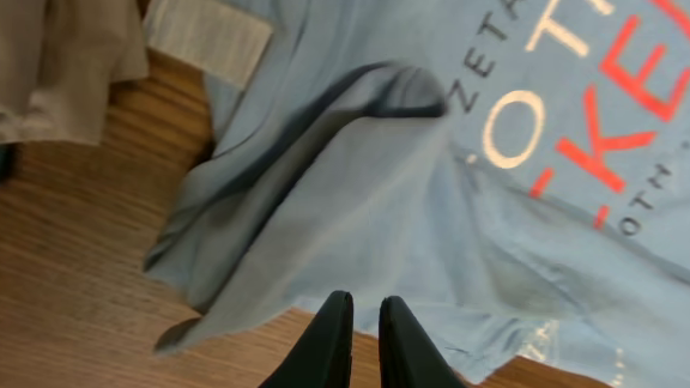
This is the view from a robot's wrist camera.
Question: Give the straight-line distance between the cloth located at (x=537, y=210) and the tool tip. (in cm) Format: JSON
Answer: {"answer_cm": 15}

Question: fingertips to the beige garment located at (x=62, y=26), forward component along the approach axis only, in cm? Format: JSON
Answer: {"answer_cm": 5}

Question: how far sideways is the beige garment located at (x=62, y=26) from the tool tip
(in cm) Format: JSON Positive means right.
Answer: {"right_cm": -9}

